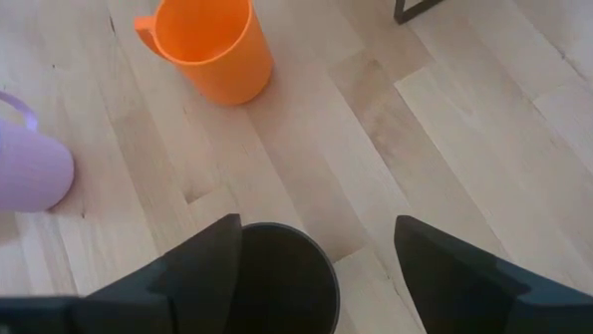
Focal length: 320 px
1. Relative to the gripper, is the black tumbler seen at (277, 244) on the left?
yes
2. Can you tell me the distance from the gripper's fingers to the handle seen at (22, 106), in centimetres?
38.4 cm
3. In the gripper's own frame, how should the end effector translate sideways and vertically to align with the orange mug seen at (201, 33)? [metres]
0.098 m left, 0.078 m up
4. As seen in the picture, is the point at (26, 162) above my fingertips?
yes
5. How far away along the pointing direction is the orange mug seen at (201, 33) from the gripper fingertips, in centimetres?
23.7 cm
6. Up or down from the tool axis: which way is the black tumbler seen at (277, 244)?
down
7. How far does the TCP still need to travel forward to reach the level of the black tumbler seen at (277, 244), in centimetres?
5.5 cm
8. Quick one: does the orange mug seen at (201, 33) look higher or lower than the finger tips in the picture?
higher
